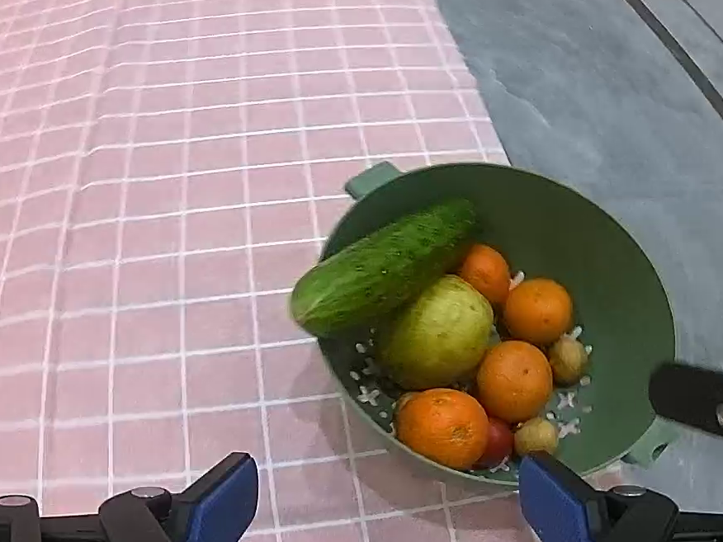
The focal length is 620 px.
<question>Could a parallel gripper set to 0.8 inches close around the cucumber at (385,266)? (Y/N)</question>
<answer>N.</answer>
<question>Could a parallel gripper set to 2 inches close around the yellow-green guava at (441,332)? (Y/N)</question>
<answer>N.</answer>
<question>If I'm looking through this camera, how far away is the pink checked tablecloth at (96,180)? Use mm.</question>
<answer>437 millimeters.</answer>
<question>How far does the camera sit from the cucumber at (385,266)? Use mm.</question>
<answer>305 millimeters.</answer>
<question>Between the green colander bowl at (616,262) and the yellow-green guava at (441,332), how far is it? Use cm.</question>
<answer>12.7 centimeters.</answer>
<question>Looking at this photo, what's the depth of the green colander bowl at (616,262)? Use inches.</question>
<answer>14.4 inches.</answer>
